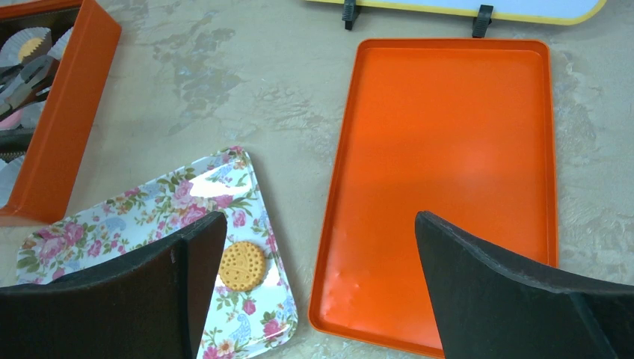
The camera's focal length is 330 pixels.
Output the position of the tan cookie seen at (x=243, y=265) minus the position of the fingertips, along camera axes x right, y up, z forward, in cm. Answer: (-7.6, -6.3, 16.5)
